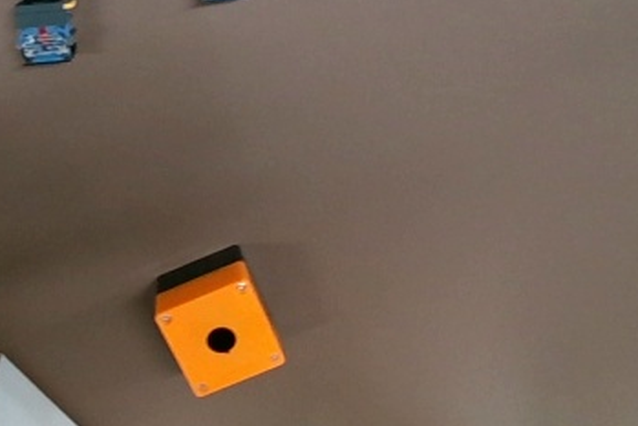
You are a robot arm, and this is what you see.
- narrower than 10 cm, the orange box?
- yes
